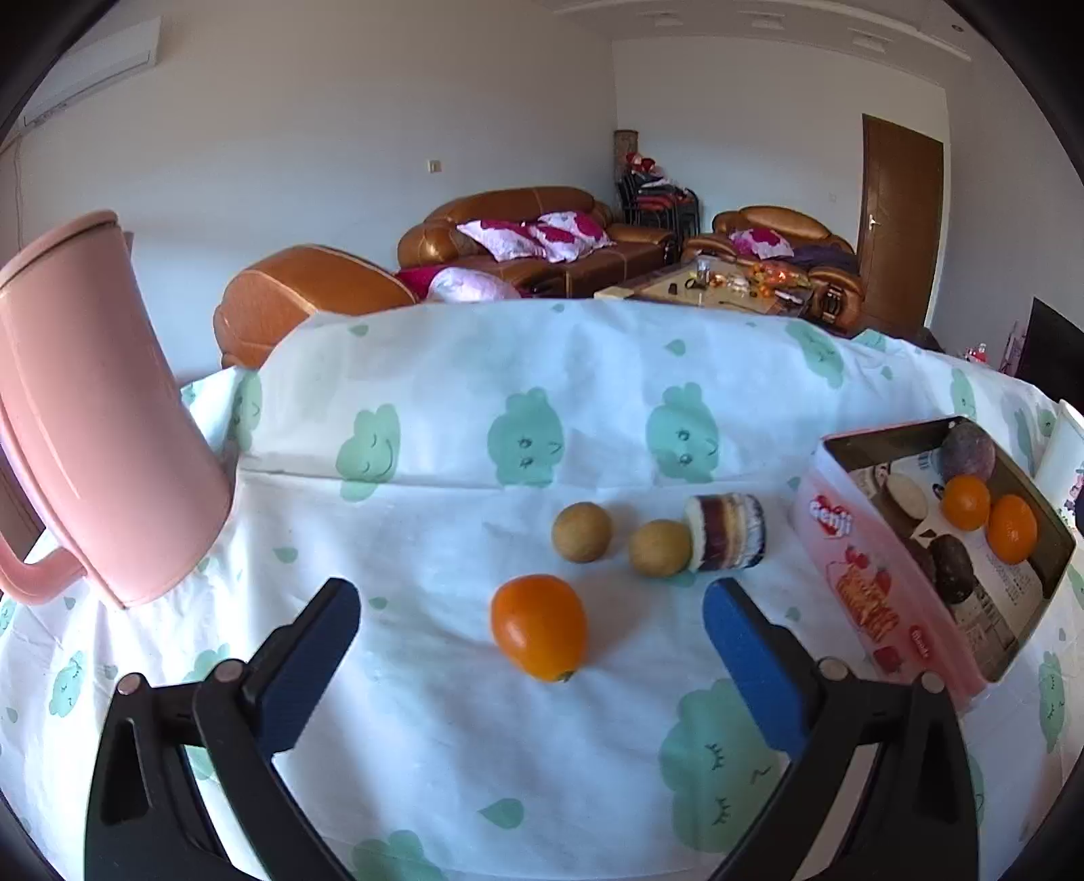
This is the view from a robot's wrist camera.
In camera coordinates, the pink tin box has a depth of 16 cm.
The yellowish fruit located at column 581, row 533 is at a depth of 17 cm.
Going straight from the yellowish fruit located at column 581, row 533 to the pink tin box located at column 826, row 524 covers 12 cm.
